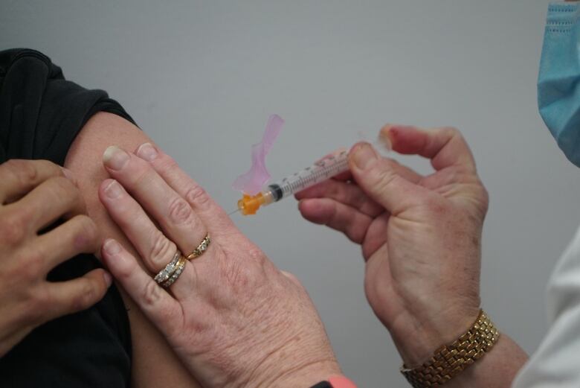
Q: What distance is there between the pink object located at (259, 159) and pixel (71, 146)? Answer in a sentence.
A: The pink object located at (259, 159) and pixel (71, 146) sit about 3.9 inches from each other.
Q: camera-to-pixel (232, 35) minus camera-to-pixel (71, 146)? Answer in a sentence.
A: Pixel (232, 35) is more remote from the camera than pixel (71, 146) by 5.0 inches.
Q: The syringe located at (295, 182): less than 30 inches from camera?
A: yes
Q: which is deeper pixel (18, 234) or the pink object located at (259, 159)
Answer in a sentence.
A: Of the two, pixel (18, 234) and the pink object located at (259, 159), the farther is the pink object located at (259, 159).
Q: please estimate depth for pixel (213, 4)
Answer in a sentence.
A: Looking through the camera, pixel (213, 4) is about 19.3 inches away.
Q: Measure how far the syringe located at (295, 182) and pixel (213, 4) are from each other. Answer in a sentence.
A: Pixel (213, 4) lies at a distance from the syringe located at (295, 182) of about 4.9 inches.
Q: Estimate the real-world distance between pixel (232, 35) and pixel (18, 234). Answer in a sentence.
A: A string stretched from pixel (232, 35) to pixel (18, 234) would measure 8.8 inches.
